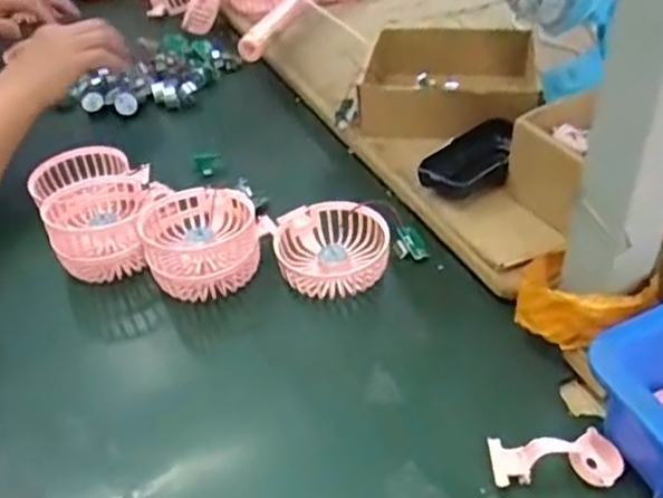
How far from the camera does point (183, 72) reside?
812 mm

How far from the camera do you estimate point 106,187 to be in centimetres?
61.0

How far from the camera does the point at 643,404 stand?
0.385 meters

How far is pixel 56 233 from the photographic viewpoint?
1.830 ft

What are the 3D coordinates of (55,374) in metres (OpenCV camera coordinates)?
(-0.201, 0.091, 0.516)

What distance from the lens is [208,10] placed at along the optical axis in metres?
0.910

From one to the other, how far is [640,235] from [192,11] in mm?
675

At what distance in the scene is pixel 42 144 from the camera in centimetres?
76.1

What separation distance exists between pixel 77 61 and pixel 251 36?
0.177 meters

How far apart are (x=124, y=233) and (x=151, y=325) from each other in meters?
0.076

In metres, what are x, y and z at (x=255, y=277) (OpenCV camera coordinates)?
(-0.061, 0.023, 0.565)

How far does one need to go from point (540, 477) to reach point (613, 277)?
0.423ft

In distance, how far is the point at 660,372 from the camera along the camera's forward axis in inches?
16.29

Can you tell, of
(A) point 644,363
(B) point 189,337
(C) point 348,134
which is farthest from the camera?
(C) point 348,134

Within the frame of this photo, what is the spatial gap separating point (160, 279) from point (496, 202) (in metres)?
0.273

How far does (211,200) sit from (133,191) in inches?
3.01

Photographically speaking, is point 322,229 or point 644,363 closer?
point 644,363

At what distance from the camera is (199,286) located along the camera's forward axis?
54.2cm

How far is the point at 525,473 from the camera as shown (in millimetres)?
407

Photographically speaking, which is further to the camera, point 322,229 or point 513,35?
point 513,35

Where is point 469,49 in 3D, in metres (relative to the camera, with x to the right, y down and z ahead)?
(0.142, -0.206, 0.731)

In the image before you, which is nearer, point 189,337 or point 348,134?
point 189,337

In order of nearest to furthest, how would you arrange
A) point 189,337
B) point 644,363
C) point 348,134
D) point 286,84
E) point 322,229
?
point 644,363
point 189,337
point 322,229
point 348,134
point 286,84
